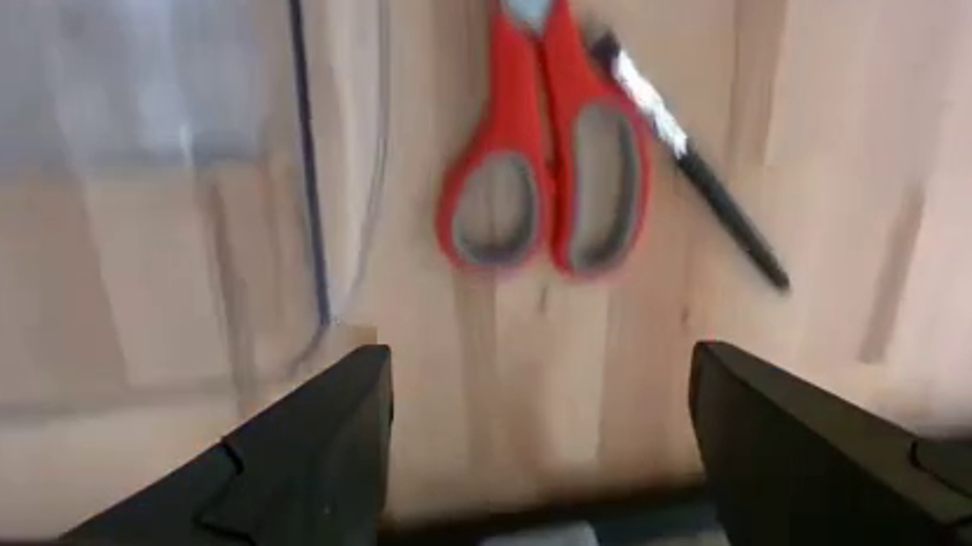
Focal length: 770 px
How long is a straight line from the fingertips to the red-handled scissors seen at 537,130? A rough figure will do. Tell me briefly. The red-handled scissors seen at 537,130 lies roughly 0.15m from the fingertips.
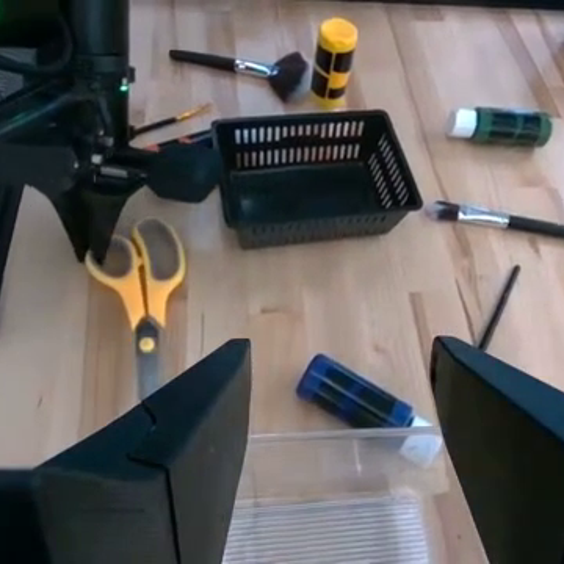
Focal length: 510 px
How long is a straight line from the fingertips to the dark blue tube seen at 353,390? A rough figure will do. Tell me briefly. The dark blue tube seen at 353,390 lies roughly 0.24m from the fingertips.
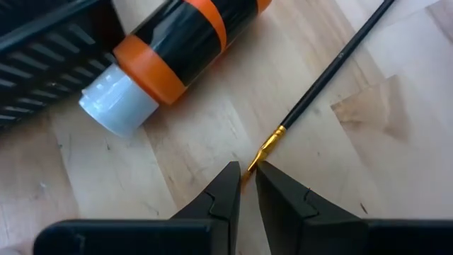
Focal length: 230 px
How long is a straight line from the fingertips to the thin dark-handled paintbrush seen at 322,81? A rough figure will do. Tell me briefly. The thin dark-handled paintbrush seen at 322,81 lies roughly 0.06m from the fingertips.
